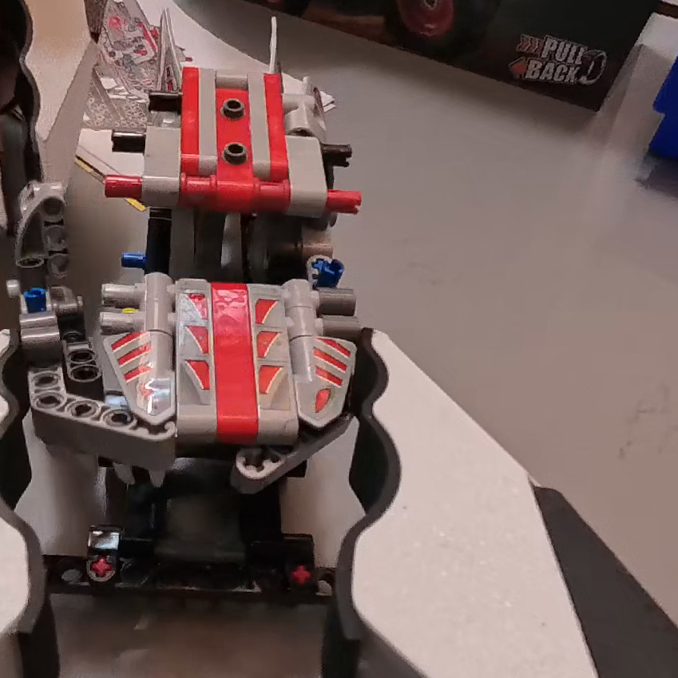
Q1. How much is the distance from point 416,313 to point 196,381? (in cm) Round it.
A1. approx 14 centimetres

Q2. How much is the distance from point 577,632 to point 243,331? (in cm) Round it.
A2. approx 8 centimetres

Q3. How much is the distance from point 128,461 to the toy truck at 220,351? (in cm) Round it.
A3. approx 3 centimetres

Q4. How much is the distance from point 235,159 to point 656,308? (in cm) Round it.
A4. approx 19 centimetres

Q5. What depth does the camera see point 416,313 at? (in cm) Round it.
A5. Its depth is about 25 centimetres.

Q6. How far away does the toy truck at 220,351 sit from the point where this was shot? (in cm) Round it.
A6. Roughly 13 centimetres.

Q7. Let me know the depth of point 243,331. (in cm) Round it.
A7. Roughly 13 centimetres.

